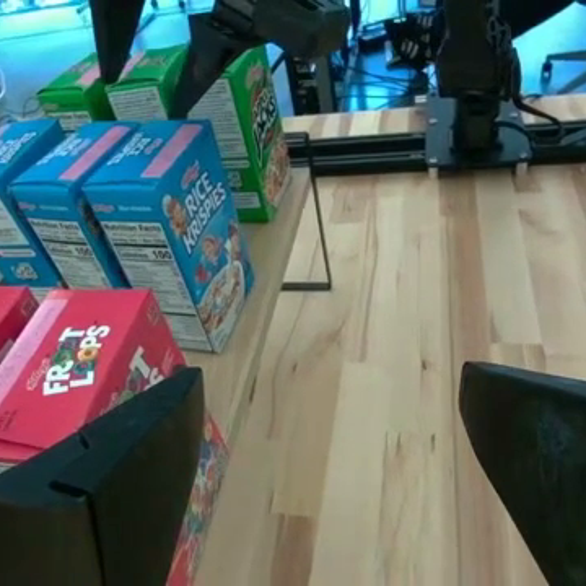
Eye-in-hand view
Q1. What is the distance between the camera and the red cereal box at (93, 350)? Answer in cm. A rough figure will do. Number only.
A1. 17

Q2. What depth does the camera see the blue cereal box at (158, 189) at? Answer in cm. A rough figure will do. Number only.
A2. 25

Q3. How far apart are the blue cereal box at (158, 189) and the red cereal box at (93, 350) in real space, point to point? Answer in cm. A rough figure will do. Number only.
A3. 11

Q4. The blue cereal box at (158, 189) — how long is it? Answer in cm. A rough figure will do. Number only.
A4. 13

